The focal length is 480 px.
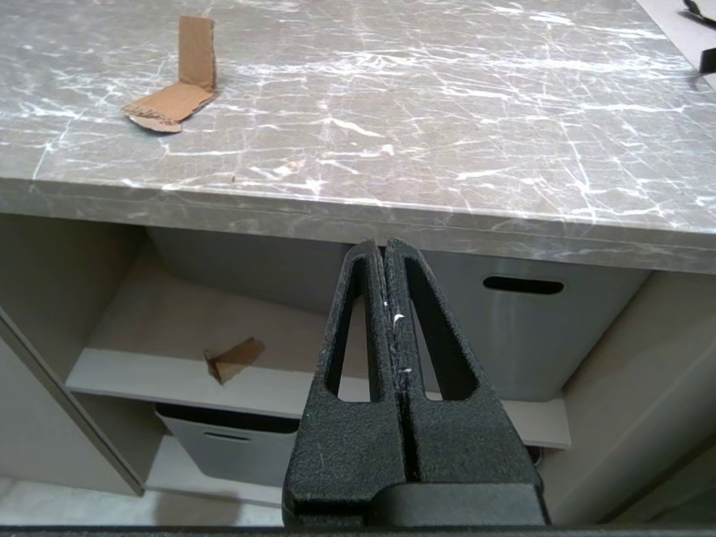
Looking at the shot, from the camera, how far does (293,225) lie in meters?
0.34

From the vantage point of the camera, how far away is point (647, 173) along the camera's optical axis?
35.2 cm

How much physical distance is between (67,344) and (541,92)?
2.235 feet

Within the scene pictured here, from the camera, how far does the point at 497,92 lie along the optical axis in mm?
429

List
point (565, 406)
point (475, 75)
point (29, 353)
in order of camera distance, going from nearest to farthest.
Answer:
point (475, 75)
point (29, 353)
point (565, 406)

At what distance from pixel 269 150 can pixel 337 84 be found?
11.8cm

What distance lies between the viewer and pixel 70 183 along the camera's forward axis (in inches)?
12.92

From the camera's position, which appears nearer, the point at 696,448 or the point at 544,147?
the point at 544,147

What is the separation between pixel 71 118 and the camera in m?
0.39

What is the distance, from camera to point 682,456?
55.6 centimetres

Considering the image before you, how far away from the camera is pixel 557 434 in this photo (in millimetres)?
665

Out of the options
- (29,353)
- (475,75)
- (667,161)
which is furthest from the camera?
(29,353)

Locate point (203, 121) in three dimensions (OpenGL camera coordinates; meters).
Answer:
(-0.125, 0.118, -0.385)

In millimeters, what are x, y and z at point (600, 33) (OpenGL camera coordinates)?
(264, 255, -529)

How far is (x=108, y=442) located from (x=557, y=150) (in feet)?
2.70

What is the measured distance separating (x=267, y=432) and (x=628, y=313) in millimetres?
554

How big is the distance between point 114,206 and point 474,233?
25.6 cm

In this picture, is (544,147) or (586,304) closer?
(544,147)

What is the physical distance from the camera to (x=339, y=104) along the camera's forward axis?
0.41 m

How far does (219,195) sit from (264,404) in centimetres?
42.5

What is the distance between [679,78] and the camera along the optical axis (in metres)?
0.46

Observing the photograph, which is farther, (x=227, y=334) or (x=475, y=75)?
(x=227, y=334)

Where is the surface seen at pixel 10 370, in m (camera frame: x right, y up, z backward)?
(-0.467, -0.137, -0.625)
